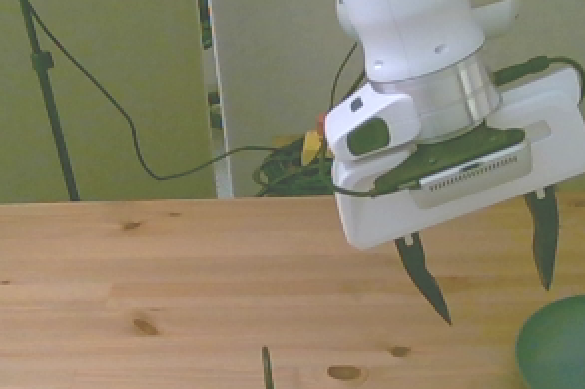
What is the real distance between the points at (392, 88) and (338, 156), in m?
0.062
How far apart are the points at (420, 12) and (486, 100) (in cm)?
8.3
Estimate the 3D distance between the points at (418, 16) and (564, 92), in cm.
13.2
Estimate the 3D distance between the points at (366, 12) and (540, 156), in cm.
17.5
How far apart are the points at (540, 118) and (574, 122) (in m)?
0.025
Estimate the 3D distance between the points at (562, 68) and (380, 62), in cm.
14.0
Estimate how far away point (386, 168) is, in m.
0.585
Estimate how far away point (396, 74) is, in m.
0.536
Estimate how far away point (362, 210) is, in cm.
60.0
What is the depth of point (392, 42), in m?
0.527
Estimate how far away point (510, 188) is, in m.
0.598
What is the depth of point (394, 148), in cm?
56.9
